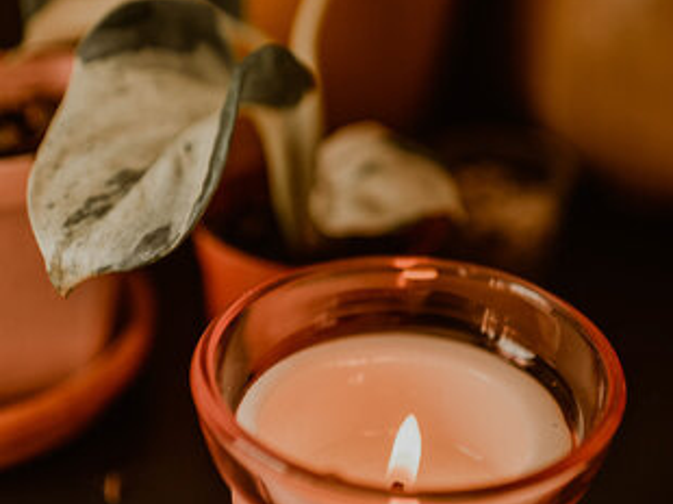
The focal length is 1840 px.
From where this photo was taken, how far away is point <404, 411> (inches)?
15.3 inches

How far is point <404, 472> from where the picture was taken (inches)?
14.4 inches

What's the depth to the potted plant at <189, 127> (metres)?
0.399 metres

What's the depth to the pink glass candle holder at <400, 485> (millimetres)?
365 millimetres

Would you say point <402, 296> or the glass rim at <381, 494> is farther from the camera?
Point <402, 296>

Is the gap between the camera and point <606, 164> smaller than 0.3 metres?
No

